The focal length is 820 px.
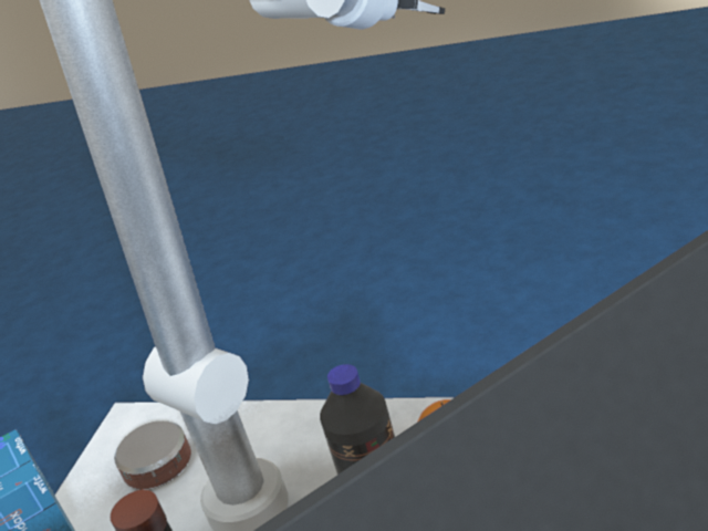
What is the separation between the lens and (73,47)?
625 mm

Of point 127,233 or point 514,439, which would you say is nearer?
point 514,439

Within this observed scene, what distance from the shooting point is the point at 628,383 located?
15.76 inches

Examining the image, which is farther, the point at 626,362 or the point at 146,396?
the point at 146,396

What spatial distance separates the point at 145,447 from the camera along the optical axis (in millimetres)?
962

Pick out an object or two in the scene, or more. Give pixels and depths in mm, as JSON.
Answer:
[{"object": "can", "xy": [153, 455], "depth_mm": 948}]

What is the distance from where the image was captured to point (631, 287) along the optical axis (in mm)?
381

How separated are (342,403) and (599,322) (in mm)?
461

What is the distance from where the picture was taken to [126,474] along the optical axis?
3.086 feet

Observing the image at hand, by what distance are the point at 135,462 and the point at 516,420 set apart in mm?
683

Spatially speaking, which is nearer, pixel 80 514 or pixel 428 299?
pixel 80 514

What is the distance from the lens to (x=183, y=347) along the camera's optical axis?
752mm

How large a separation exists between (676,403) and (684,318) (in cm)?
5.2

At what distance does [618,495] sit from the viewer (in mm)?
431

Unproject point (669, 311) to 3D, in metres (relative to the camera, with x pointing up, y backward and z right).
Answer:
(-0.022, -0.399, 0.153)

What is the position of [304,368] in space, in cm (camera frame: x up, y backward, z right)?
(-33.2, -264.3, -15.8)

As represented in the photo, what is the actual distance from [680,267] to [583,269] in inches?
96.73

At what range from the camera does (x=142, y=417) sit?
3.506 ft
